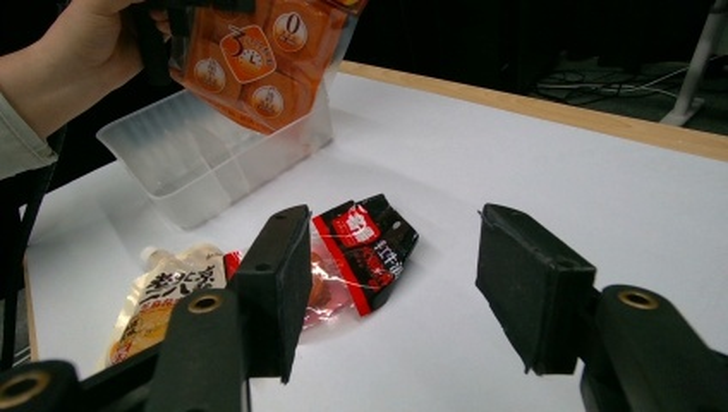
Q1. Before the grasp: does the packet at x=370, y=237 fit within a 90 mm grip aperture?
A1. yes

